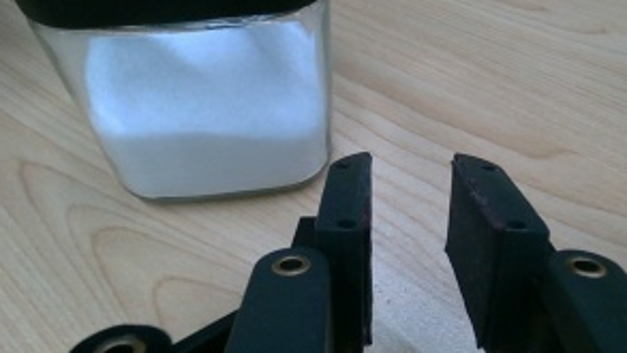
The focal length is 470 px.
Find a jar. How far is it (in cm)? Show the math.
Location: (180, 28)
Edge pixels: (52, 59), (328, 59)
Size in the image = 328 - 52 = 276 px
Physical size: about 6.7 cm
Depth = focal length * physical size / size in the image = 470 * 6.7 / 276 = 11.4 cm
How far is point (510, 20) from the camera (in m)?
0.24
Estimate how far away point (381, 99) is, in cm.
19.2
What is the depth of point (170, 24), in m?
0.10
